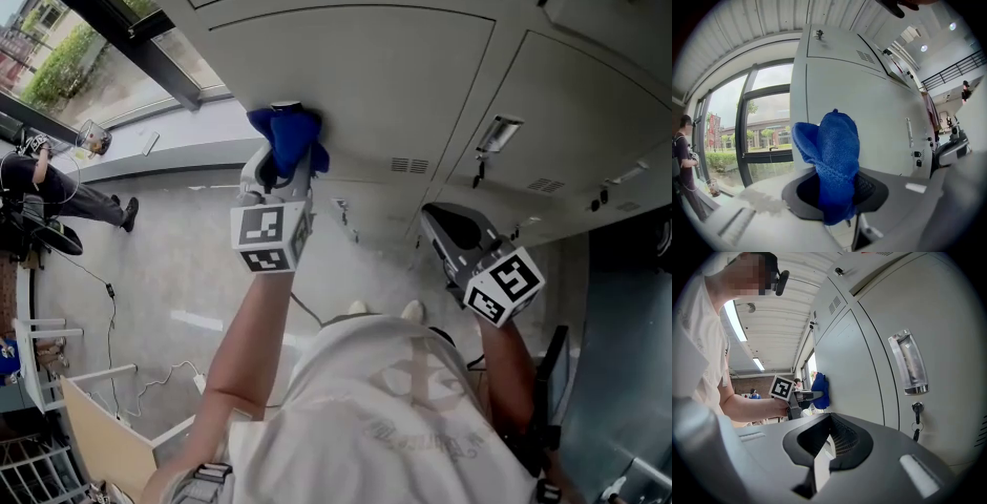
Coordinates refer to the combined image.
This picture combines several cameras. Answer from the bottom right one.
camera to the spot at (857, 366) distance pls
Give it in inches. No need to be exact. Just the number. 7
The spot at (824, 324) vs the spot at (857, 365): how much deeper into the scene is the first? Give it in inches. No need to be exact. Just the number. 5
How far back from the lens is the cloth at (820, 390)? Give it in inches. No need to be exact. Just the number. 11
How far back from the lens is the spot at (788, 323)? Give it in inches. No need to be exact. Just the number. 60
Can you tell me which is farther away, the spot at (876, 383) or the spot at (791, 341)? spot at (791, 341)
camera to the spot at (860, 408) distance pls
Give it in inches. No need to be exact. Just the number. 7
